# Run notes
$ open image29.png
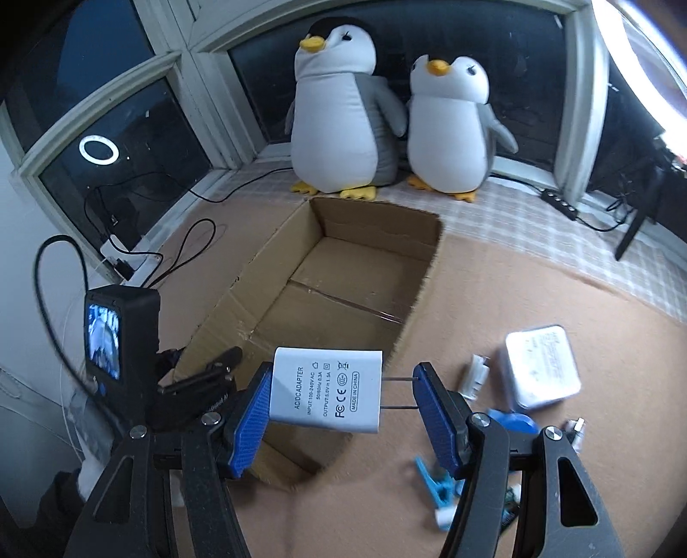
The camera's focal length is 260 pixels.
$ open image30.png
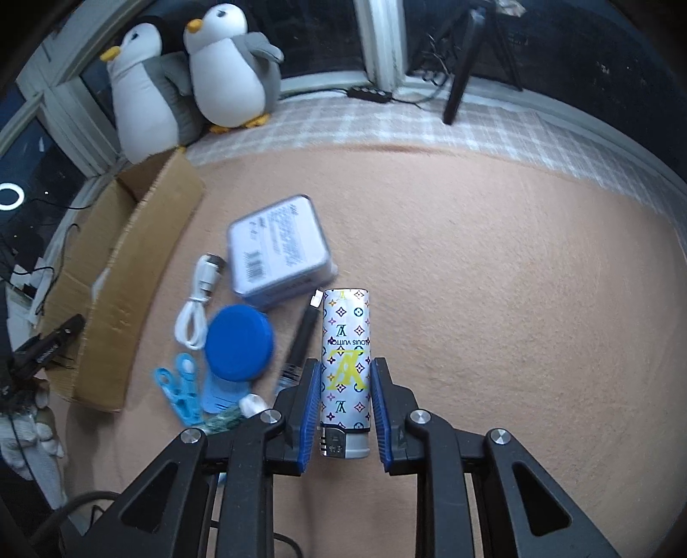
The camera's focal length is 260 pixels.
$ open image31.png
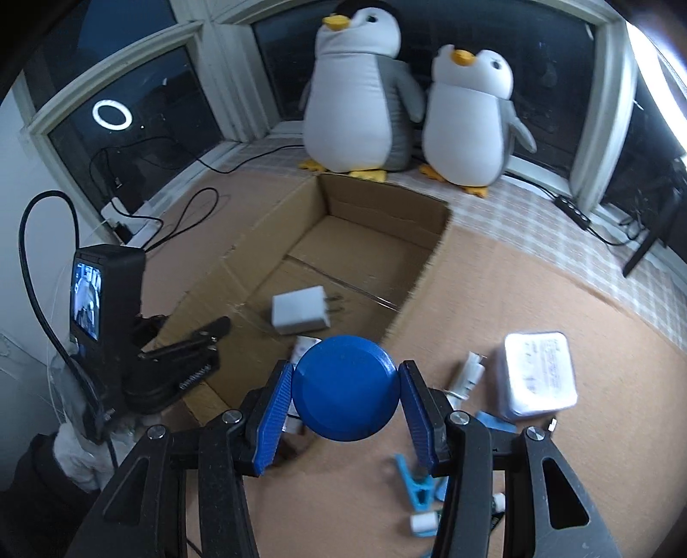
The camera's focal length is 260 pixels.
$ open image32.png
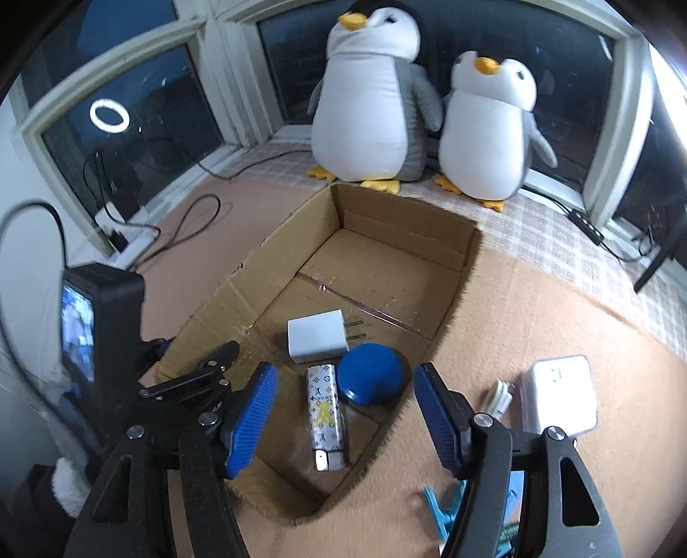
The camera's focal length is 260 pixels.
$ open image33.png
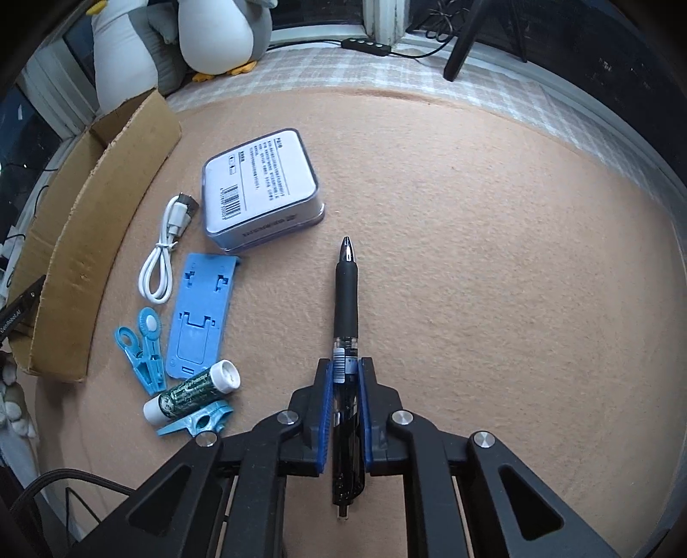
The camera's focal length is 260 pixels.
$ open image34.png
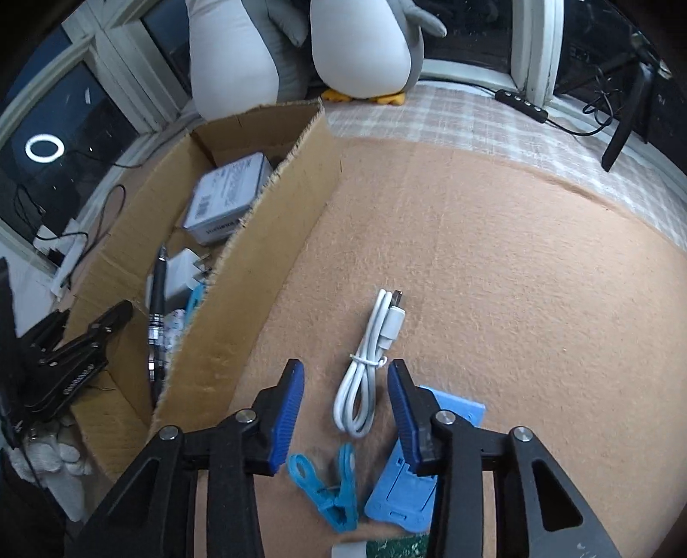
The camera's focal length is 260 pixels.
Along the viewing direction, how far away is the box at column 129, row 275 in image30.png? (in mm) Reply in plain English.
Along the camera's viewing axis, the box at column 129, row 275 in image30.png is 168mm out.

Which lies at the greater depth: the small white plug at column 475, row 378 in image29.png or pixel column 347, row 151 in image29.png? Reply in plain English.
Of the small white plug at column 475, row 378 in image29.png and pixel column 347, row 151 in image29.png, the more distant from the viewpoint is pixel column 347, row 151 in image29.png.

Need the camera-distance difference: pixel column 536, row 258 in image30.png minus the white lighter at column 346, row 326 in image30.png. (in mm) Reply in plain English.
Pixel column 536, row 258 in image30.png is farther from the camera than the white lighter at column 346, row 326 in image30.png by 47mm.

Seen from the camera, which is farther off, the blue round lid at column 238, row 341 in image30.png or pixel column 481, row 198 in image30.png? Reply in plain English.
Comparing how far the blue round lid at column 238, row 341 in image30.png and pixel column 481, row 198 in image30.png are from the camera, the farther is pixel column 481, row 198 in image30.png.

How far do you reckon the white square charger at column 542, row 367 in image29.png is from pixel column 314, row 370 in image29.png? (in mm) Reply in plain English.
Pixel column 314, row 370 in image29.png lies at a distance from the white square charger at column 542, row 367 in image29.png of about 194mm.

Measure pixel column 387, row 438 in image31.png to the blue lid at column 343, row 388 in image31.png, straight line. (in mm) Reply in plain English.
In the real scene, pixel column 387, row 438 in image31.png and the blue lid at column 343, row 388 in image31.png are separated by 109mm, point to point.

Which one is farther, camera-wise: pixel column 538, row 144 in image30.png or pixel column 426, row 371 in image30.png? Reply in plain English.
Of pixel column 538, row 144 in image30.png and pixel column 426, row 371 in image30.png, the more remote from the camera is pixel column 538, row 144 in image30.png.

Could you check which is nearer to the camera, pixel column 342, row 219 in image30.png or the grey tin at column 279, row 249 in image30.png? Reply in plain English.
Between pixel column 342, row 219 in image30.png and the grey tin at column 279, row 249 in image30.png, the one that comes first in depth is the grey tin at column 279, row 249 in image30.png.

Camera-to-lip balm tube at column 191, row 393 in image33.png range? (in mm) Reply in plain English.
The camera's distance to the lip balm tube at column 191, row 393 in image33.png comes out to 112mm.

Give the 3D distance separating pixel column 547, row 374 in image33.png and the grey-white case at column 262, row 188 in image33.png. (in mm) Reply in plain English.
The actual distance between pixel column 547, row 374 in image33.png and the grey-white case at column 262, row 188 in image33.png is close to 198mm.

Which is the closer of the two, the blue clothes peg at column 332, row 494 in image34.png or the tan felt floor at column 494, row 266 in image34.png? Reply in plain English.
Of the blue clothes peg at column 332, row 494 in image34.png and the tan felt floor at column 494, row 266 in image34.png, the one in front from the camera's view is the blue clothes peg.

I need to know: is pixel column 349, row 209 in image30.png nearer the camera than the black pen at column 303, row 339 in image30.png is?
No

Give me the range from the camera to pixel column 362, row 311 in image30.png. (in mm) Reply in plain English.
As far as I can tell, pixel column 362, row 311 in image30.png is 122mm from the camera.

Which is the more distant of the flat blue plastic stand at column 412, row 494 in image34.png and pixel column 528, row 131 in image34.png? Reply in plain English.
In terms of distance to the camera, between the flat blue plastic stand at column 412, row 494 in image34.png and pixel column 528, row 131 in image34.png the larger belongs to pixel column 528, row 131 in image34.png.

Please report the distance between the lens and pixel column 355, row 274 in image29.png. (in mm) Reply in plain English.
The depth of pixel column 355, row 274 in image29.png is 296mm.

